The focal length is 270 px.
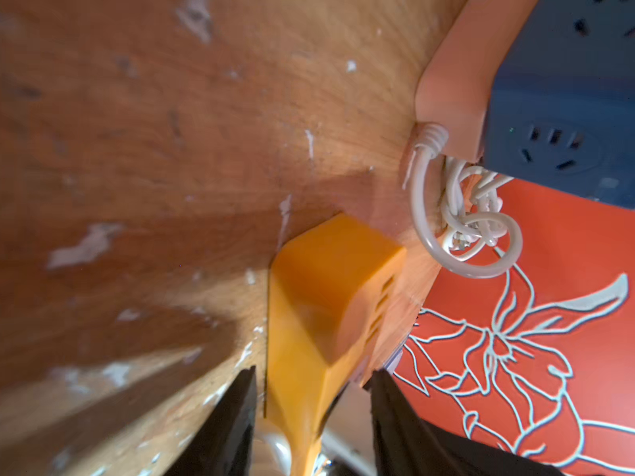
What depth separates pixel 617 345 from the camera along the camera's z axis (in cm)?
43.6

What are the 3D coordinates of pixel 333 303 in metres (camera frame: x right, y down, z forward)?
(0.005, 0.018, 0.082)

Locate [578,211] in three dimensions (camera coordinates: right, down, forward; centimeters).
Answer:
(42.1, -4.1, 43.9)

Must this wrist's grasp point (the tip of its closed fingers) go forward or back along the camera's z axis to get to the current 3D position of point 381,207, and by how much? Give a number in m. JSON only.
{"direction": "forward", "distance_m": 0.055}

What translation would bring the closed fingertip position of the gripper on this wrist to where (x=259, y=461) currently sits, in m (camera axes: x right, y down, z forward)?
(-0.021, 0.037, 0.014)

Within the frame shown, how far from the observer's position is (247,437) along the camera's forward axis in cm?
9.0

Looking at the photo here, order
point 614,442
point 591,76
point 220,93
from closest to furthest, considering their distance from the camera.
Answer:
point 220,93 → point 591,76 → point 614,442

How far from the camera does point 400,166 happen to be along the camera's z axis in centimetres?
14.8

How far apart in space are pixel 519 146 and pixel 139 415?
0.168 metres

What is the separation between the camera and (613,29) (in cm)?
8.3

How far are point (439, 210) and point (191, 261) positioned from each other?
250mm

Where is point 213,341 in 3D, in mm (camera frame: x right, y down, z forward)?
(-35, 32, 89)

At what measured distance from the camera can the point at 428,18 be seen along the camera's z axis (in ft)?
0.332

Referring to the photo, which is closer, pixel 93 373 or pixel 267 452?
pixel 93 373

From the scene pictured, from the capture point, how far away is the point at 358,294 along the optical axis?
8.4 cm

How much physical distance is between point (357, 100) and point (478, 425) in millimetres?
707

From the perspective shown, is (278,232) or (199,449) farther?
(278,232)

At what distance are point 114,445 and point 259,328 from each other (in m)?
0.052

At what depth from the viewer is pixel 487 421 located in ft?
1.839

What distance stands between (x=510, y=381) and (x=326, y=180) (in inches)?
24.69

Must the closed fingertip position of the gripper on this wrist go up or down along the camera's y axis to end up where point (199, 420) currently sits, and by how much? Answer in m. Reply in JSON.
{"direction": "down", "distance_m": 0.018}

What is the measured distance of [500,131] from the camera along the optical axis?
0.380ft

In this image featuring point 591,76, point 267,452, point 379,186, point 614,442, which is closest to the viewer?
point 591,76

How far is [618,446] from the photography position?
1.476 feet

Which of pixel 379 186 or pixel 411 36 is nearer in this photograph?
pixel 411 36

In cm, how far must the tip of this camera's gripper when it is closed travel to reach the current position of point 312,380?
0.4

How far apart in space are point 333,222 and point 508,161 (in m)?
0.091
